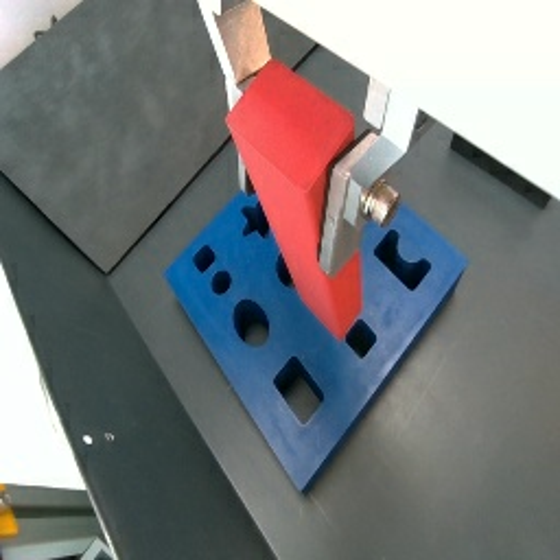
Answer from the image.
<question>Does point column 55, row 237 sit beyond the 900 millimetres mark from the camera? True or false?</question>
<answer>false</answer>
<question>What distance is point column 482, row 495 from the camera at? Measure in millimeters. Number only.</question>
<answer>304</answer>
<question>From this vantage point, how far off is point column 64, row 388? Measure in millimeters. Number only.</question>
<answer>265</answer>
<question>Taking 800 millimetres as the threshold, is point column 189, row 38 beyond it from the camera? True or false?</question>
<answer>false</answer>
